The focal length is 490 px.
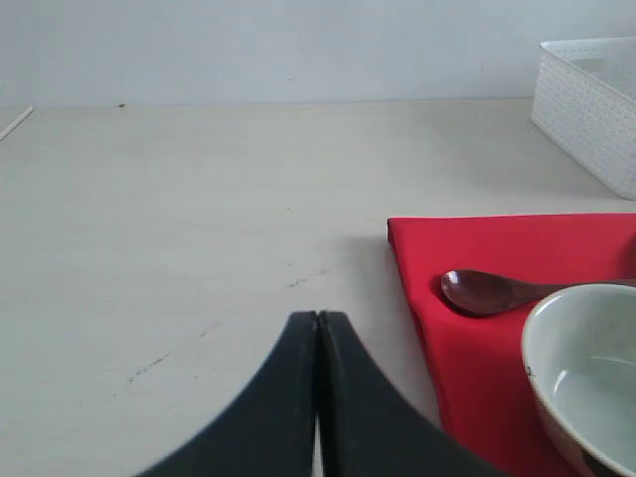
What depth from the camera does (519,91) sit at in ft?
2.299

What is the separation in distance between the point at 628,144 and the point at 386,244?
0.247 metres

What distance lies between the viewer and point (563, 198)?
48.6cm

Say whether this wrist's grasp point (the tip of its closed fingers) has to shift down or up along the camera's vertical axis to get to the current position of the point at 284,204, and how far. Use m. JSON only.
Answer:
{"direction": "up", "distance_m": 0.044}

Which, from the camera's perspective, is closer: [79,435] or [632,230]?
[79,435]

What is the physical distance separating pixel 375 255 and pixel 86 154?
366 mm

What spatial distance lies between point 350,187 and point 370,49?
247 millimetres

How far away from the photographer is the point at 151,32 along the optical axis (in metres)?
0.632

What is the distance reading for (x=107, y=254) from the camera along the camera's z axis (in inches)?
16.72

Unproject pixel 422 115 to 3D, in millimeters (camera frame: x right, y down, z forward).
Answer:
(143, -135, 656)

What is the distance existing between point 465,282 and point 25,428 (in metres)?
0.300

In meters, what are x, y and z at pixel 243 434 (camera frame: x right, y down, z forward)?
(-0.010, 0.030, 0.068)

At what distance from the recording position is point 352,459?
6.3 cm

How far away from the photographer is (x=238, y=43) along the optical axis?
25.32 inches

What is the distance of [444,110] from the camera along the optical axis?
0.668 metres

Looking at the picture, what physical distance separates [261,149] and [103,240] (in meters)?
0.214

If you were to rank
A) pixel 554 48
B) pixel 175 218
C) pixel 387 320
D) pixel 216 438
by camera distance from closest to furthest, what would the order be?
pixel 216 438 → pixel 387 320 → pixel 175 218 → pixel 554 48

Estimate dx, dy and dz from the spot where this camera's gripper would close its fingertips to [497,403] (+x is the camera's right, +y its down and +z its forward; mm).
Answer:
(103, 77, 166)

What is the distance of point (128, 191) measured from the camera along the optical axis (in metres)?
0.505

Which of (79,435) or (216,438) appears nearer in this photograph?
(216,438)

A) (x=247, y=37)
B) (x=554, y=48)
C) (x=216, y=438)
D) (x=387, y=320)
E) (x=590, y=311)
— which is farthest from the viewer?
(x=247, y=37)

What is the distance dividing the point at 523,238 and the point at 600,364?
137mm

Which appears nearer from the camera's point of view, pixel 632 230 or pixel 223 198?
pixel 632 230

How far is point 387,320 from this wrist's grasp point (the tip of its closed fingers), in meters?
0.247

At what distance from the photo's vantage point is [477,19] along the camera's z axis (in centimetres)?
64.1

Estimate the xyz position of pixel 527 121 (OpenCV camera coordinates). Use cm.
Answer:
(27.0, -12.1, 63.1)

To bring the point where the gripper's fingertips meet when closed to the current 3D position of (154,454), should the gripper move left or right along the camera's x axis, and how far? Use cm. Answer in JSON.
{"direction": "left", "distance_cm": 9.4}
